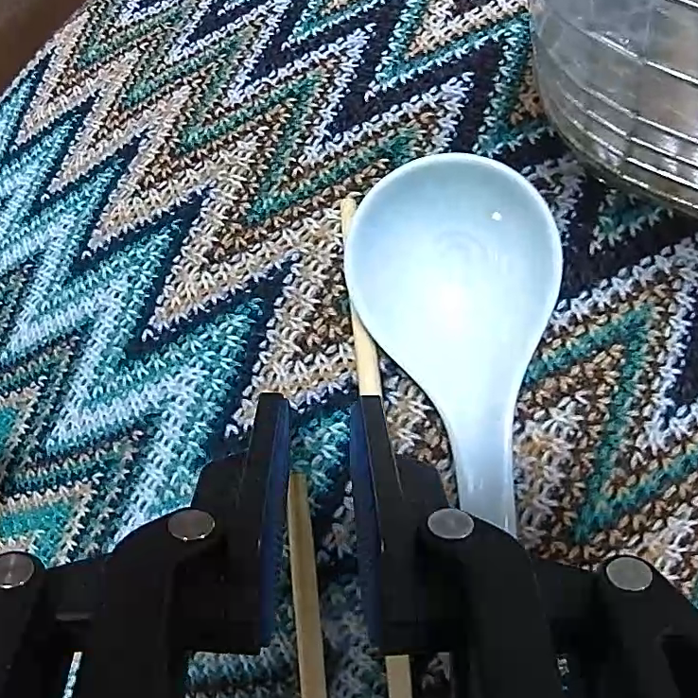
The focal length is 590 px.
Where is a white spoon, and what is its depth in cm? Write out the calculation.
Location: (455, 253)
Edges: (362, 321), (534, 352)
Span in the image = √((534 − 362)² + (352 − 321)²) = 175 px
Actual span ≈ 4.1 cm
Distance from the camera = focal length × actual span / span in the image = 590 × 4.1 / 175 = 13.8 cm
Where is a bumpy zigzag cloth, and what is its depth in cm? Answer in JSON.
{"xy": [140, 210], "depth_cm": 18.4}
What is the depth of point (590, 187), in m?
0.144
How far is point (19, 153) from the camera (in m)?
0.218
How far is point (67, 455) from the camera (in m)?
0.161
